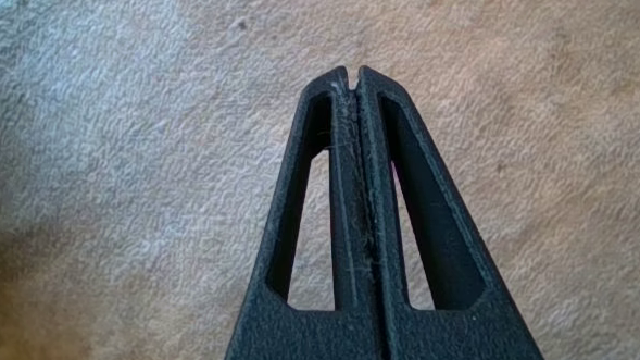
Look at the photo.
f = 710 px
In this picture, how far from the camera is point column 571, row 290? No need to be exact. Don't use digits.
Answer:
twenty-seven inches
Distance of point column 428, row 61 from camera < 40 inches?
Answer:
yes
What's the depth of point column 555, row 65 in this frame? No need to be exact. Don't use digits.
Answer:
twenty-seven inches
Is point column 474, row 75 less than 10 inches away from where the picture was taken?
Answer:
no
Give me the depth of point column 615, row 215. No need to be exact. Don't use digits.
Answer:
twenty-seven inches
How far is point column 524, row 241 from me, looking through this camera? No need to be exact. Don't use digits.
Answer:
twenty-seven inches
How far would I have to move to get from point column 555, row 65 to point column 571, row 290 in a straight line? No need to be exact. Don't use digits.
Answer:
eight inches
